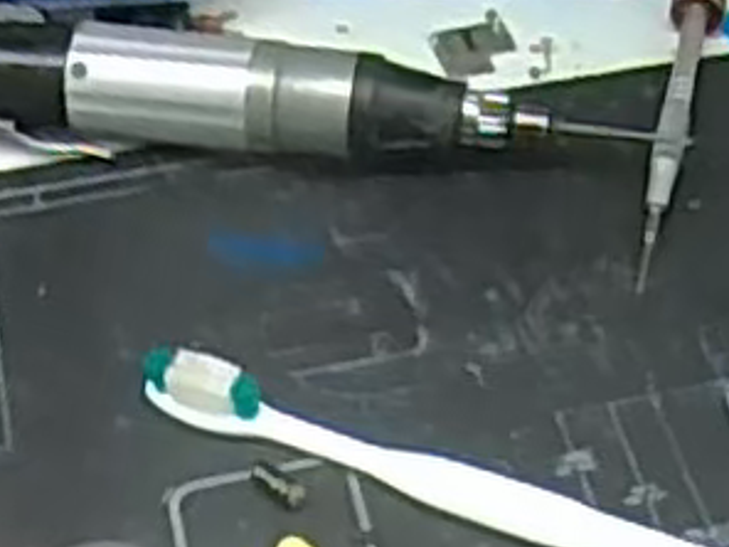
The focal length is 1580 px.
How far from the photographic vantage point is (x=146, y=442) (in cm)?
40.3

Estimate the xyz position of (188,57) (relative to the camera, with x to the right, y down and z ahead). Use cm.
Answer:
(-5.0, -6.1, 45.8)

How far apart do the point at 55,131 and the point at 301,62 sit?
0.07 m

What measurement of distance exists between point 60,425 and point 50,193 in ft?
0.29

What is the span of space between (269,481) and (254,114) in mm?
116

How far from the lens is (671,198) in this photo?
17.93 inches

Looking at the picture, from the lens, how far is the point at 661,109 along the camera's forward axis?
0.48 metres

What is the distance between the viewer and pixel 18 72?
18.07 inches

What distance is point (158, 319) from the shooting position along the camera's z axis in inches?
17.05

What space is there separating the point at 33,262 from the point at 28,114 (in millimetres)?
44

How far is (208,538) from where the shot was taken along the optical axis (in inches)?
15.13

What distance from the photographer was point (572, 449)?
1.316ft

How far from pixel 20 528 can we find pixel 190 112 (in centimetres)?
13.4

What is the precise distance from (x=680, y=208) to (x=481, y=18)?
0.349 feet

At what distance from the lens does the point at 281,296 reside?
1.432ft

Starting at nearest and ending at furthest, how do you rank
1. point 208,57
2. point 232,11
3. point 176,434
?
1. point 176,434
2. point 208,57
3. point 232,11

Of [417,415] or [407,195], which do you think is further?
[407,195]

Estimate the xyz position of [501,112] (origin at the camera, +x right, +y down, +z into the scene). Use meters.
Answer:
(0.039, -0.046, 0.455)

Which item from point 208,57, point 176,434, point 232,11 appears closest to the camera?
point 176,434

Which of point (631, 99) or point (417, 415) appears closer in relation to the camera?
point (417, 415)

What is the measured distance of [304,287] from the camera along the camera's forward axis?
439 millimetres

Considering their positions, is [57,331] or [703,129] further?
[703,129]

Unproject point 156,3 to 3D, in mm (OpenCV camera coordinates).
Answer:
(-66, -85, 510)
